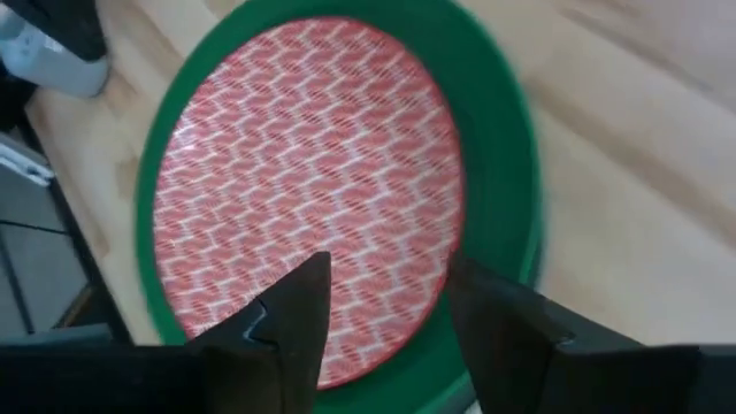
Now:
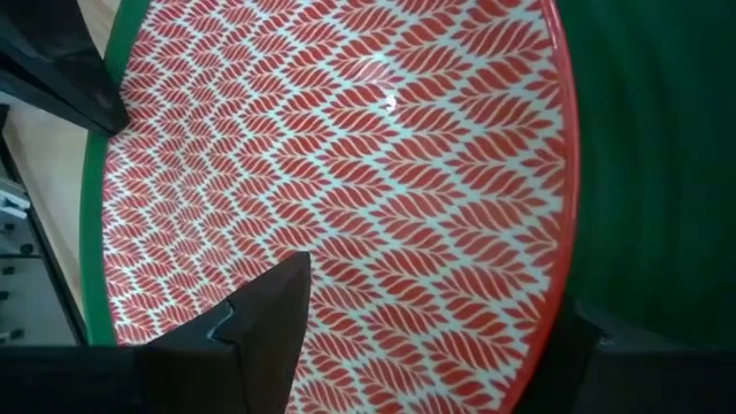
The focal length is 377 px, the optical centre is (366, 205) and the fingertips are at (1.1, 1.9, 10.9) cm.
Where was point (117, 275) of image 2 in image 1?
[165, 244]
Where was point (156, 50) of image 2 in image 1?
[217, 94]
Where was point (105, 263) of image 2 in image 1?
[154, 236]
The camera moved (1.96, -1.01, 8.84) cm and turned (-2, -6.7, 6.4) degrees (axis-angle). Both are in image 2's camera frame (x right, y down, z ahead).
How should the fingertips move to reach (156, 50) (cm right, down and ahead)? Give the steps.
Same point in image 1: (217, 94)
Lens distortion: small
Without the rotation = (217, 94) rotated by (2, 6.7, -6.4) degrees = (253, 99)
Disparity in x = 253 − 156 = 97 px
Pixels from centre = 253 − 366 = -113 px
Depth = (focal length × move right − pixels from centre × move ahead) / disparity = (377 × 1.96 − (-113) × 8.84) / 97 = (738.92 − (-998.92)) / 97 = 1737.84 / 97 = 17.9 cm
Right of the camera ≈ -10.1 cm
Down from the camera ≈ -7.5 cm
From the fingertips = (right, down, depth) − fingertips = (-10.1, -7.5, 17.9) − (1.1, 1.9, 10.9) = (-11.2, -9.4, 7.0) cm
Would the fingertips close on that exact spot? no
